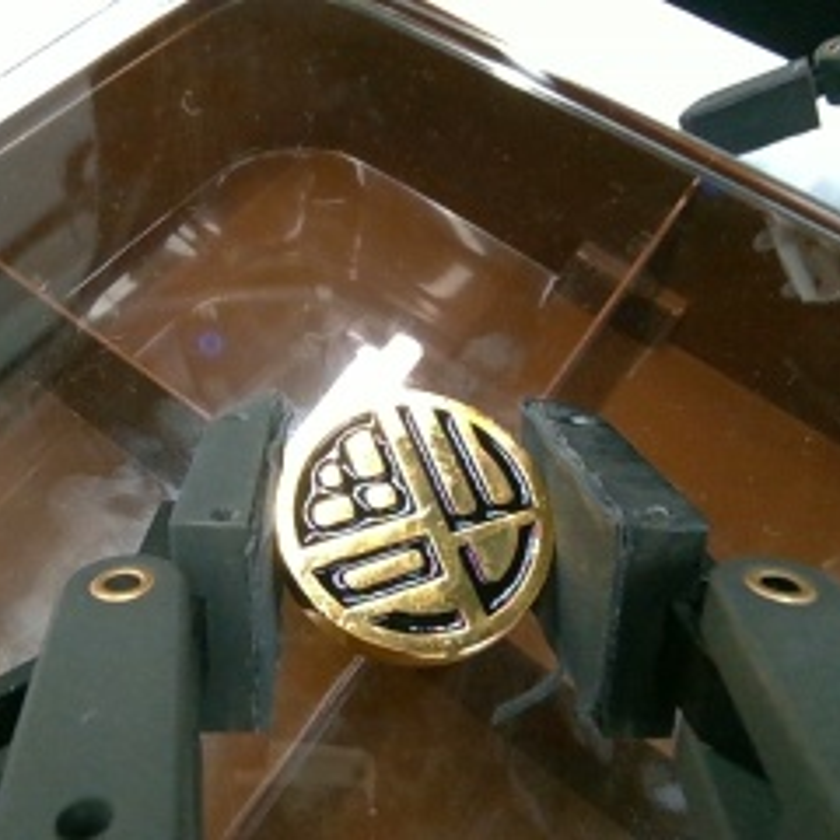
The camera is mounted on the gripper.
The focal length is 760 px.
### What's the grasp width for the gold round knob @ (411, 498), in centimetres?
approx. 3.2 centimetres

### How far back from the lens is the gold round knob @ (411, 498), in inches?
approx. 3.6 inches

